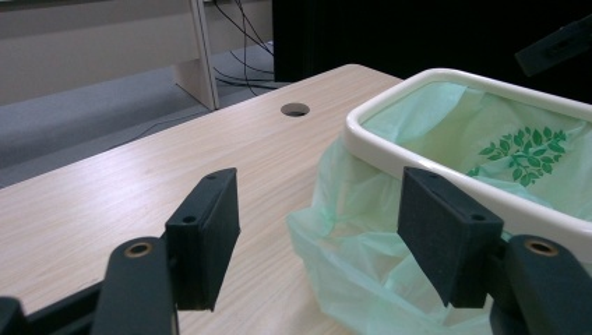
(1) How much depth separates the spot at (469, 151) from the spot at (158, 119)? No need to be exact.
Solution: 1531 mm
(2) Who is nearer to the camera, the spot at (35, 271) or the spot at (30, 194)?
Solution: the spot at (35, 271)
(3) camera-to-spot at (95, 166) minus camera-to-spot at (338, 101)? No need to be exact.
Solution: -146 mm
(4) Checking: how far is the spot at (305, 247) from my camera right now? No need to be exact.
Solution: 178 mm
